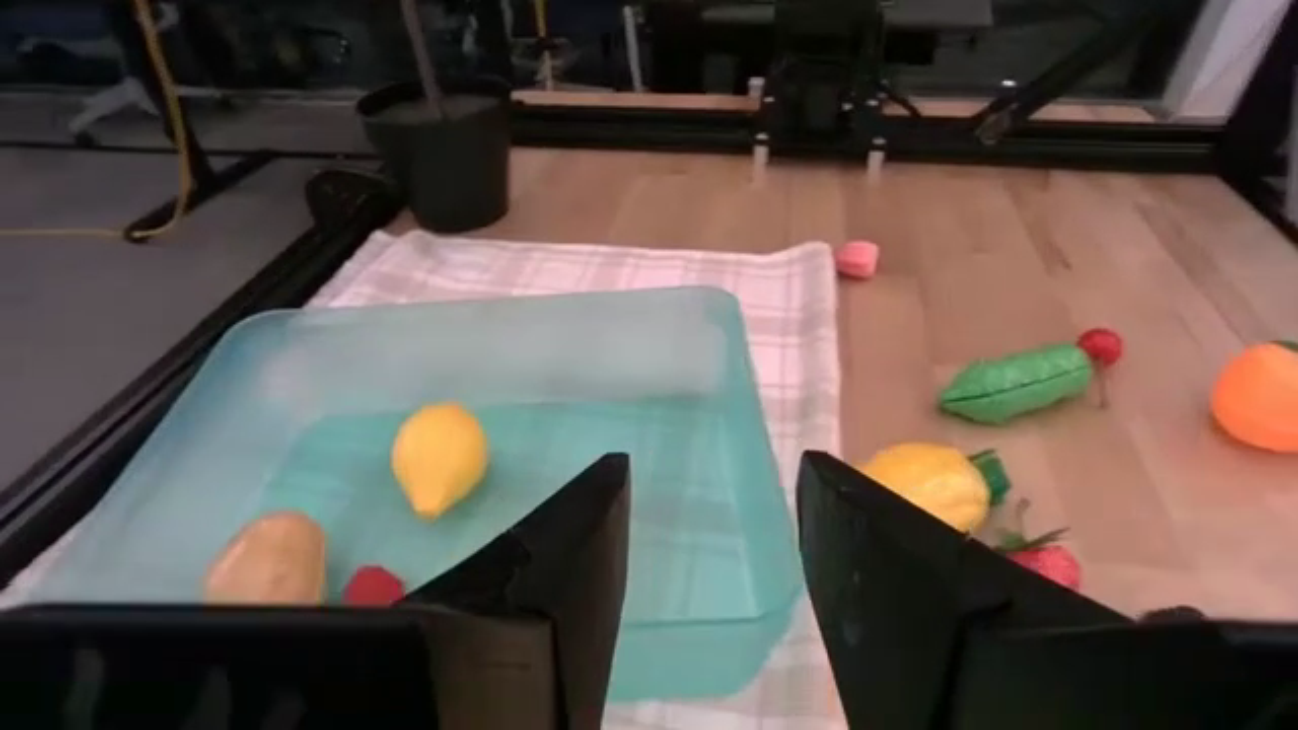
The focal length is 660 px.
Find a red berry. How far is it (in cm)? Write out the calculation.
Position in the image: (372, 589)
Edges: (347, 586), (402, 586)
Apparent size = 402 - 347 = 55 px
Physical size ≈ 2.1 cm
Depth = focal length · physical size / apparent size = 660 · 2.1 / 55 = 25.2 cm
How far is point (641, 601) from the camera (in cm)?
27.3
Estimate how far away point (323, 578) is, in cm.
26.4
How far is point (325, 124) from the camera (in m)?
2.92
